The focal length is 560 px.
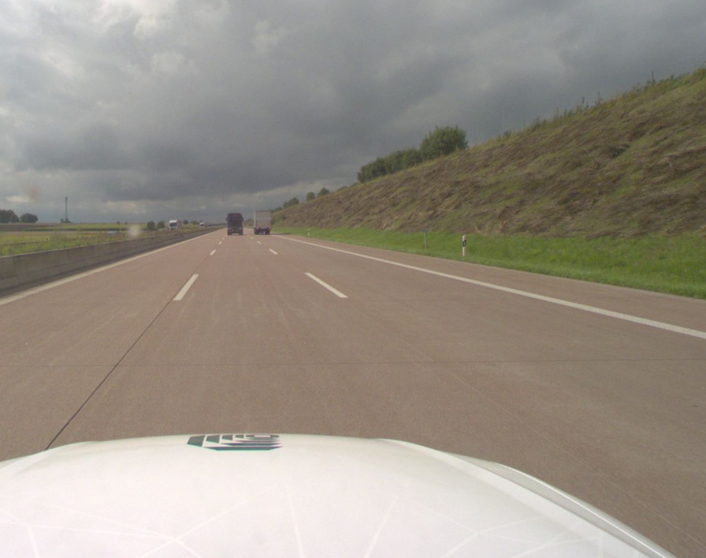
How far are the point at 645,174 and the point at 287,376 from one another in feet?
85.1

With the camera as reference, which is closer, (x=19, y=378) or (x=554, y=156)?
(x=19, y=378)

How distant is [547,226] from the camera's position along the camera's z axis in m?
28.7

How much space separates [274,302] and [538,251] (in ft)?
57.5

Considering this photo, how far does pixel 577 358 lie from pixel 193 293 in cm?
802

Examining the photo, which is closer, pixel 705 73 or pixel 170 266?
pixel 170 266

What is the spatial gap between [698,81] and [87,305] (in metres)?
36.3

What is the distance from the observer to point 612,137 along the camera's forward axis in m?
35.2

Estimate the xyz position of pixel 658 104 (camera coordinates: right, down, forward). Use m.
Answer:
(16.55, -9.94, 35.74)

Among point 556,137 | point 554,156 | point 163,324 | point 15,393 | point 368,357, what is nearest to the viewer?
point 15,393

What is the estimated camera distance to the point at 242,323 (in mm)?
8692

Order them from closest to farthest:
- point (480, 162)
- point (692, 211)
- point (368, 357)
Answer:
point (368, 357)
point (692, 211)
point (480, 162)

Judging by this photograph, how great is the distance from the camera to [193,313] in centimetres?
942

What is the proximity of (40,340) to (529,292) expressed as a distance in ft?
33.4

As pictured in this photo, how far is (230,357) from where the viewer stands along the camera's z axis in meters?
6.39

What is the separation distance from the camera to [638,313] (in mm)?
10410

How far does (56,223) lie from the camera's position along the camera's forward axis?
1741 centimetres

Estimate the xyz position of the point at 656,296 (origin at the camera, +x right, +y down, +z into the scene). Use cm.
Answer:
(566, 25, 1279)

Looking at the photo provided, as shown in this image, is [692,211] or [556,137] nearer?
[692,211]

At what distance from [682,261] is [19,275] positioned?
18.6 metres

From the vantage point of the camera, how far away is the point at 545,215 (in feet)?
98.5

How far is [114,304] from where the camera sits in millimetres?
10422

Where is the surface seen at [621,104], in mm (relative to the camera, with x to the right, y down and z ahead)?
(16924, -11524, 41060)
